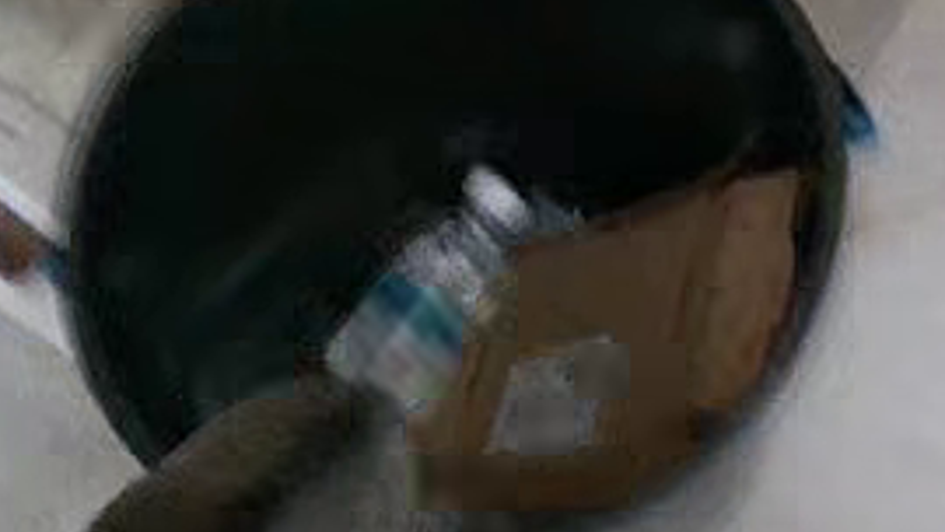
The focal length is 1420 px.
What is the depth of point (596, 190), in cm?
72.3
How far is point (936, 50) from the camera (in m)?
0.816
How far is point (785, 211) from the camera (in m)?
0.538
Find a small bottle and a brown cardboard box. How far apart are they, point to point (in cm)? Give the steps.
Small bottle: at (400, 341), depth: about 71.8 cm
Brown cardboard box: at (635, 327), depth: about 61.5 cm
Gap across the image: about 12.3 cm
Depth gap = 71.8 - 61.5 = 10.3 cm
Straight-line distance = sqrt(gap across the image^2 + depth gap^2) = sqrt(12.3^2 + 10.3^2) = 16.0 cm
